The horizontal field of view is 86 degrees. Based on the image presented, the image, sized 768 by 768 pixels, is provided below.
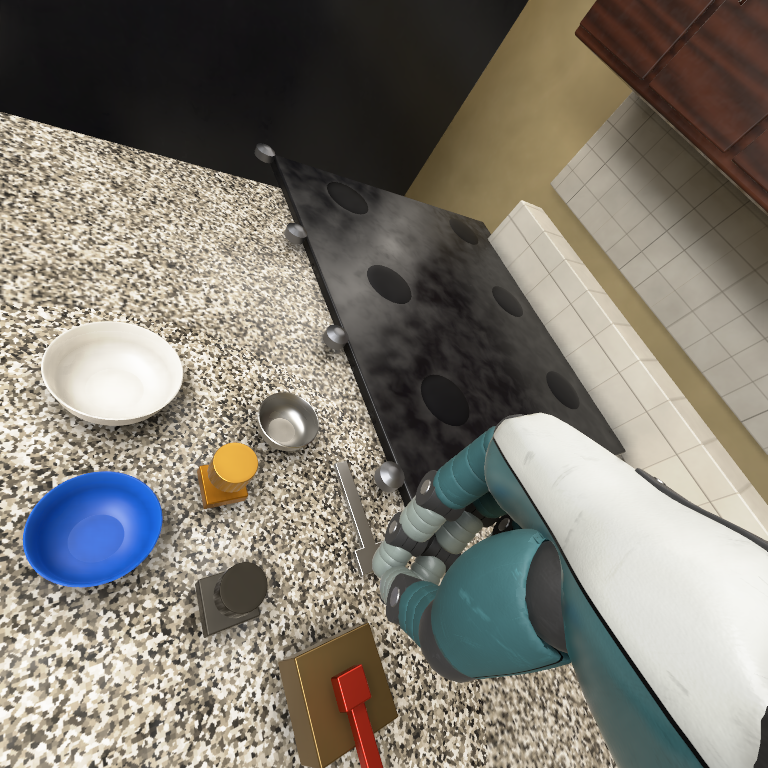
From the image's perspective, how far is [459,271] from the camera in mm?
1171

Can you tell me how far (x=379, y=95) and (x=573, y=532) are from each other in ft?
6.832

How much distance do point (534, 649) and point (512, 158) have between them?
2.865m

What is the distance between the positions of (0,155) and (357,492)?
0.745 m

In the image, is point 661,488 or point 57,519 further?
point 57,519

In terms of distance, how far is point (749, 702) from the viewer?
0.052 metres

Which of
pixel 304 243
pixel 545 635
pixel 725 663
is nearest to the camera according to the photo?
pixel 725 663

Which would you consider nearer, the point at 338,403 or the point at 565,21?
the point at 338,403

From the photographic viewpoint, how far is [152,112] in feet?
4.942

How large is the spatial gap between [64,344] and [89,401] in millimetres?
71

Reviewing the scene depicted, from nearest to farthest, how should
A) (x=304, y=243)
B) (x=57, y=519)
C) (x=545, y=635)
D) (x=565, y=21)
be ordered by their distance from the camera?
1. (x=545, y=635)
2. (x=57, y=519)
3. (x=304, y=243)
4. (x=565, y=21)

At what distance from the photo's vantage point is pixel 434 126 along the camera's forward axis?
1965 mm

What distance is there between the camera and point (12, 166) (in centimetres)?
62.9

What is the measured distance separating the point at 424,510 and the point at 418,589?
3.1 centimetres

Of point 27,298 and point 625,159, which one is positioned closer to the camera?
point 27,298

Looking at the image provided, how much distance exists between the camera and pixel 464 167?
9.060 feet

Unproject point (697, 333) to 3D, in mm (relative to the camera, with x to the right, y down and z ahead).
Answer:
(1342, -216, 1767)

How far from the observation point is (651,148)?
6.163 ft

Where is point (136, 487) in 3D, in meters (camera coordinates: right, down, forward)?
(-0.265, 0.111, 0.441)

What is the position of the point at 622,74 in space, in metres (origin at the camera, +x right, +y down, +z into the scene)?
(0.840, -1.090, 1.454)

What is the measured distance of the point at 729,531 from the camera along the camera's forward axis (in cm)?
7.2

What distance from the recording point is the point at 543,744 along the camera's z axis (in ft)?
1.836

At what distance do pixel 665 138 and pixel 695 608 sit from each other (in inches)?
95.31
